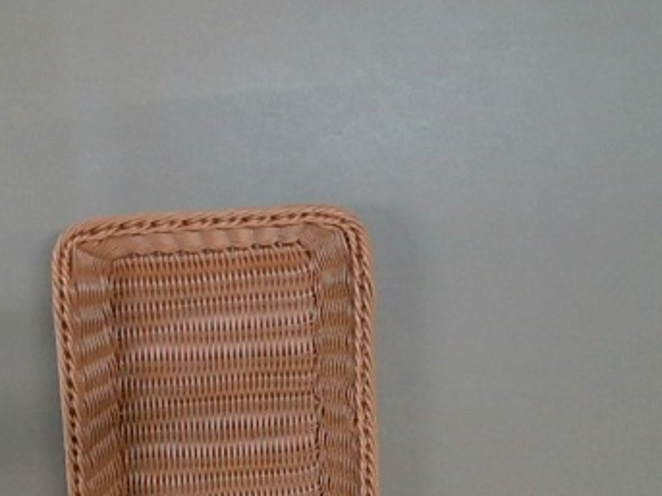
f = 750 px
**Give a pixel on the basket, and its distance along the optical axis in cm. Write "n/a" for anything that's not in the picture.**
<217, 423>, 62.5 centimetres

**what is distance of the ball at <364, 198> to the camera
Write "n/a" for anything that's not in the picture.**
n/a

**Could you estimate how far the spot at <626, 95> is from the camera?**
Depth: 66.2 centimetres.

